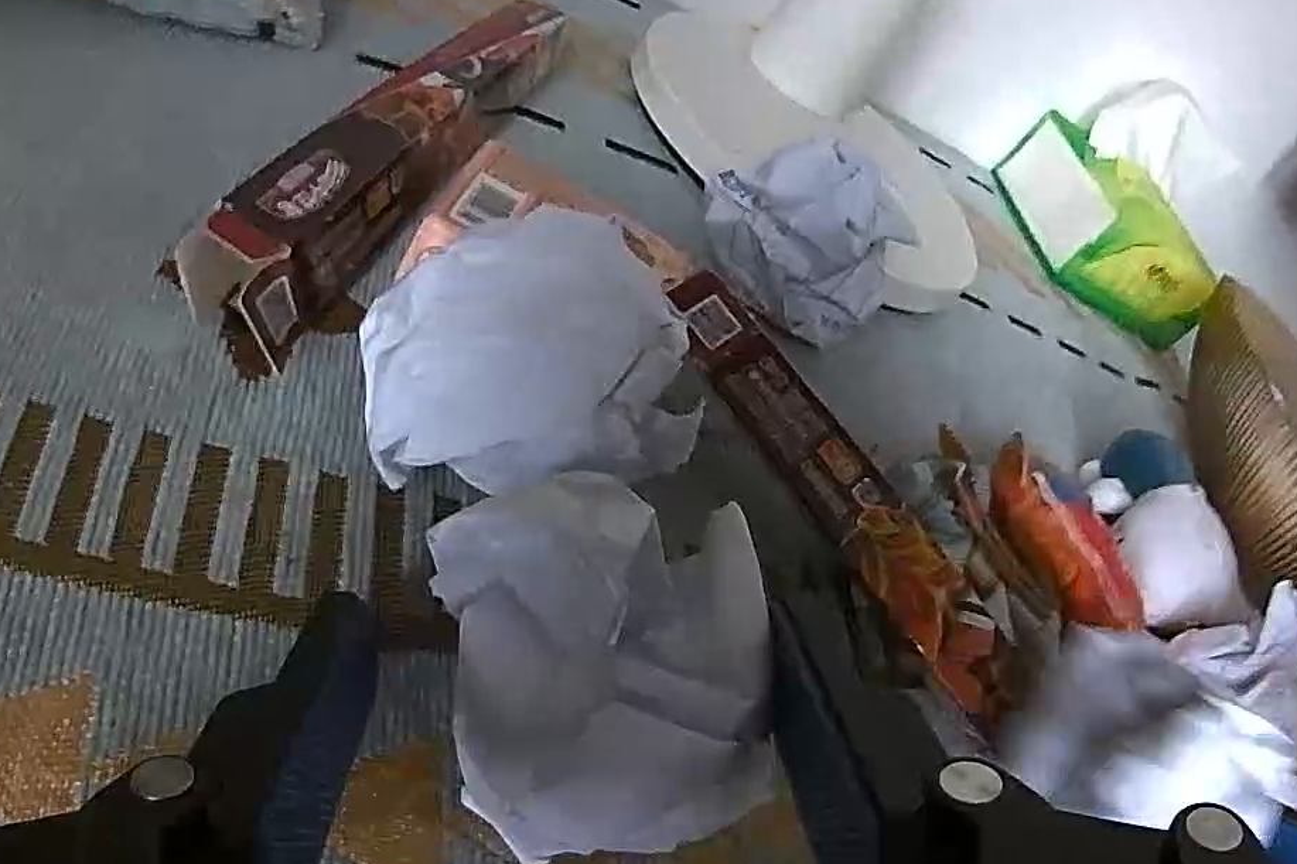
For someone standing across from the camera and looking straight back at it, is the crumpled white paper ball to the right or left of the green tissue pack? right
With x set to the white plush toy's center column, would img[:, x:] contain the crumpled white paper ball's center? no
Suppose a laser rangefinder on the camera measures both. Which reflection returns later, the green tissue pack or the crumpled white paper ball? the green tissue pack
